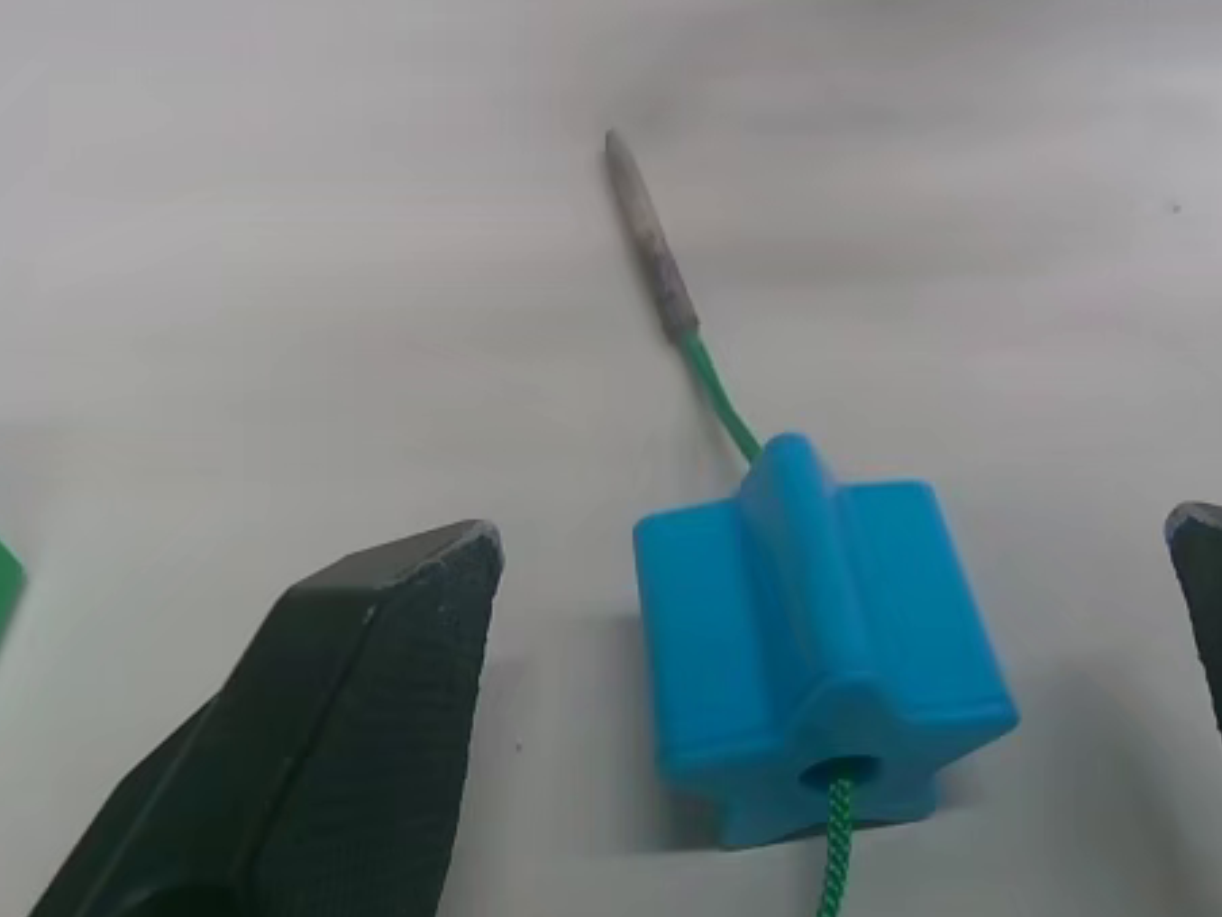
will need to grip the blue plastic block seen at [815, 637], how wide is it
Looks like 0.031 m.
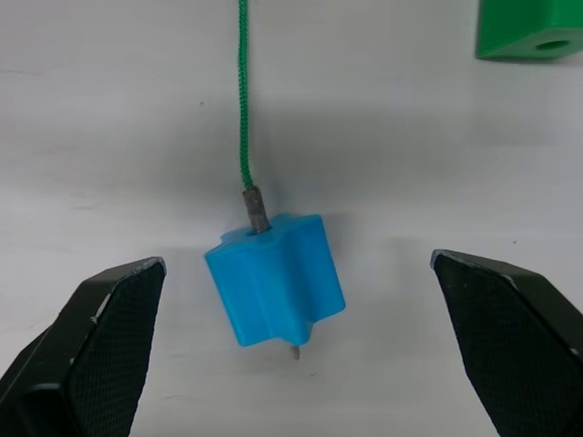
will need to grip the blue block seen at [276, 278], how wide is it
Looks like 0.031 m.
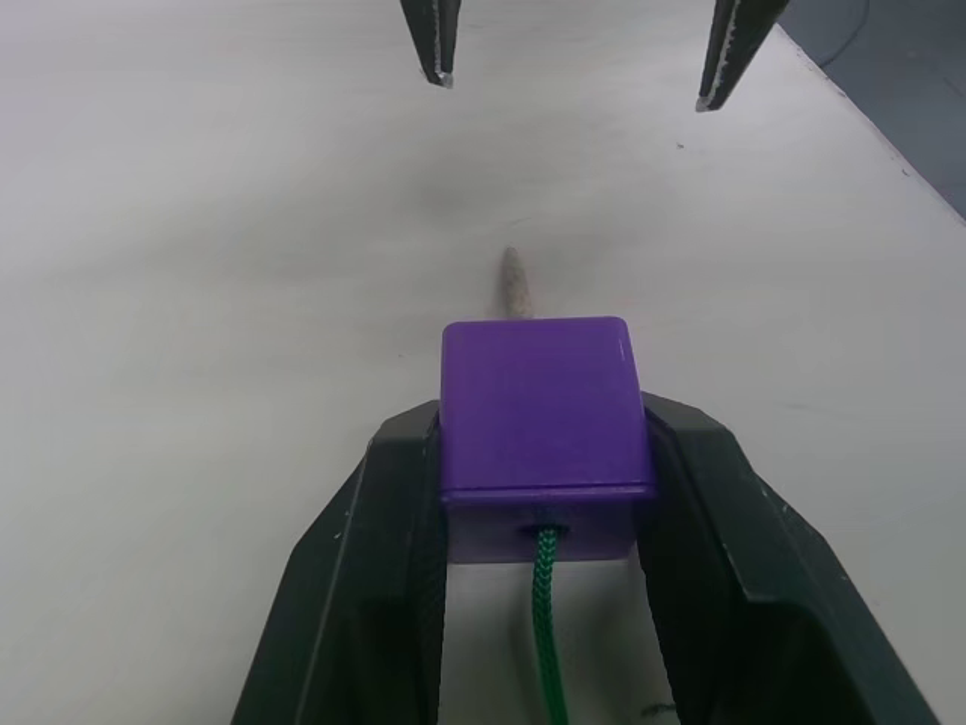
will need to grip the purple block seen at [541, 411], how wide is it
Looks like 0.027 m.
